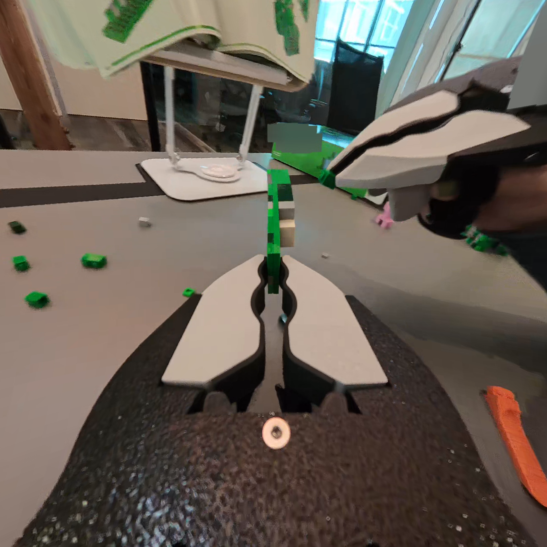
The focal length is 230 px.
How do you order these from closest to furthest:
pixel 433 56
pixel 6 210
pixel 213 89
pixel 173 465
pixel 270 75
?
pixel 173 465 → pixel 6 210 → pixel 270 75 → pixel 213 89 → pixel 433 56

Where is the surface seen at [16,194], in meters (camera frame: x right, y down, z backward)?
(-0.307, -0.095, -0.275)

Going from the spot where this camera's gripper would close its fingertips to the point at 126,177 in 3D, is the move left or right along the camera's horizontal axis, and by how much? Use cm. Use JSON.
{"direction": "left", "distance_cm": 22.9}

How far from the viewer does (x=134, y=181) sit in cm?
35.6

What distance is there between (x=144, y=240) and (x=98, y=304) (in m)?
0.094

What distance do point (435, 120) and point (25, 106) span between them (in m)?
2.513

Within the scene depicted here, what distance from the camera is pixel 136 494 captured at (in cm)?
4.1

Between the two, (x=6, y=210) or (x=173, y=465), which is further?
(x=6, y=210)

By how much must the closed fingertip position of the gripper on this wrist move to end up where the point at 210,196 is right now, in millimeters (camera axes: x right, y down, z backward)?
(-99, -110, -213)

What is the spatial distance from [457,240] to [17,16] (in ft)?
8.229

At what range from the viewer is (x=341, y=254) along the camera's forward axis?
315 mm

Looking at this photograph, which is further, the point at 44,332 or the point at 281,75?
the point at 281,75

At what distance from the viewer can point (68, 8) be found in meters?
0.208

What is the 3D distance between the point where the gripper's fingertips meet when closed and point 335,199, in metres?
0.370

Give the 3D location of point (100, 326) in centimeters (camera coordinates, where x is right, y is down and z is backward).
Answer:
(-13.1, 4.1, -17.4)

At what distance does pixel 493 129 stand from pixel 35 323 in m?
0.310

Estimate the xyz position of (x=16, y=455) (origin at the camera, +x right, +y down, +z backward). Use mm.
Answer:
(-130, 92, -116)

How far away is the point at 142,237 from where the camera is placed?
0.854ft

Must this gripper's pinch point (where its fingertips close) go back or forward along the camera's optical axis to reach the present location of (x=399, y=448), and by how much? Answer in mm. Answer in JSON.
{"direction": "back", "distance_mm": 97}

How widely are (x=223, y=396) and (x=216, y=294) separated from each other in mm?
44

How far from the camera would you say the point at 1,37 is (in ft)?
4.440

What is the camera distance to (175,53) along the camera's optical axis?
26.8 centimetres

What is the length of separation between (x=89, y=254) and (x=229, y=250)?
134 millimetres

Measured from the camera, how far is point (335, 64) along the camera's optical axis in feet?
3.533

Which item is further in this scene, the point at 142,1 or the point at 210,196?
the point at 210,196

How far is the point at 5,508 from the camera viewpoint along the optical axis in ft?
0.338

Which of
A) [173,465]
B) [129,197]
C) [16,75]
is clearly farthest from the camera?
[16,75]
